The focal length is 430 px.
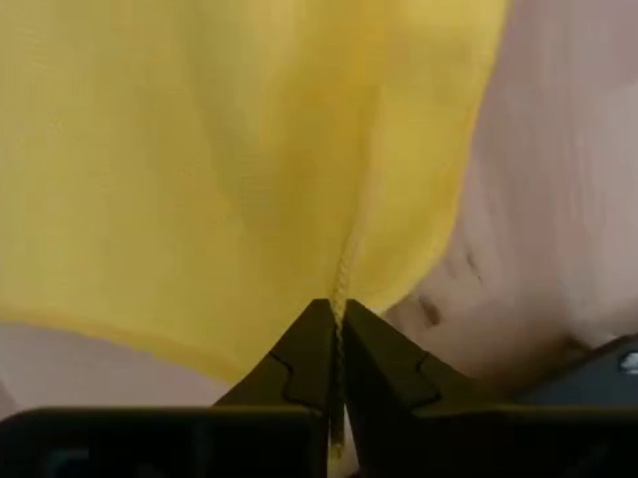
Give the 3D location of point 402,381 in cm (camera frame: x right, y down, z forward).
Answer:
(1.2, 2.2, 6.6)

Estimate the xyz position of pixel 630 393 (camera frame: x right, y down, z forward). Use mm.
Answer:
(126, 63, 179)

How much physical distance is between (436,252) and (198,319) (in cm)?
8.8

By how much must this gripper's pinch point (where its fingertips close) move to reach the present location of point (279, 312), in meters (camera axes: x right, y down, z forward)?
(-0.019, 0.006, 0.038)

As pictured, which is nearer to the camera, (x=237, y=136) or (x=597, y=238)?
(x=237, y=136)

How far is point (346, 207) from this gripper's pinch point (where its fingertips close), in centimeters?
4.6

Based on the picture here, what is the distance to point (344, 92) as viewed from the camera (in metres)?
0.14

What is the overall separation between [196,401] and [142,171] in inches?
3.36

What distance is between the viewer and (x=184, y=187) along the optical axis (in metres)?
0.13

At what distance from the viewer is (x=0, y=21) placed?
0.11 metres

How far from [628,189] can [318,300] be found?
150mm

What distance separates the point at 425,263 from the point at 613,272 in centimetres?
9.2

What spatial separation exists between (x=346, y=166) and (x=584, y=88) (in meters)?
0.10

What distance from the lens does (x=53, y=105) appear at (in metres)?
0.12

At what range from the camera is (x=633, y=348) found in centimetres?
17.6

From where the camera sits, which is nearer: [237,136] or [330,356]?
[330,356]

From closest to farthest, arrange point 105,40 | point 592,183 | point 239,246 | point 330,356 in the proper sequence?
point 330,356 → point 105,40 → point 239,246 → point 592,183

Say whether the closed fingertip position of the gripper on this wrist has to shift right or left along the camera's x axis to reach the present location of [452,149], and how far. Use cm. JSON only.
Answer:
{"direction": "right", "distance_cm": 4.1}

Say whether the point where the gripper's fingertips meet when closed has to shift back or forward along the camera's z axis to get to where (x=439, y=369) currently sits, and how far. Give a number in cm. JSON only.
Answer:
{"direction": "back", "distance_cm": 3.9}

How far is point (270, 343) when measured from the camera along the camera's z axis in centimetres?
14.8

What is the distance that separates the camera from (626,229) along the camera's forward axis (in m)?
0.18

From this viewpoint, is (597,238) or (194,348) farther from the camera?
(597,238)

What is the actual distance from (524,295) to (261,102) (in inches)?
5.14

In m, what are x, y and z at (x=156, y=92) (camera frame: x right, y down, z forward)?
(-0.047, -0.043, 0.123)

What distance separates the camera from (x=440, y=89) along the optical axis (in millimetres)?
143

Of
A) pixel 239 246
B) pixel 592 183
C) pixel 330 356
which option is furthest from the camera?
pixel 592 183

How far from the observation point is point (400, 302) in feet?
0.55
